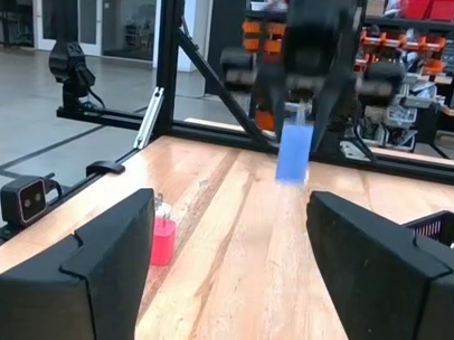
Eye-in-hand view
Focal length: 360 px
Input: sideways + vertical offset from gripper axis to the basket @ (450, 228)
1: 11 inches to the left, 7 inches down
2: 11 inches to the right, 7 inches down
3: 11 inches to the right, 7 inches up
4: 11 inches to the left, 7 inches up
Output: 2
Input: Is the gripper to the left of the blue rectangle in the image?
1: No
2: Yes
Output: 2
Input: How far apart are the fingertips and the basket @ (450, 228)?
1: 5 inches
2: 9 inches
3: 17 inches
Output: 3
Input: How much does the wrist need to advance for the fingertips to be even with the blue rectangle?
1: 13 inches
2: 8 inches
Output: 2
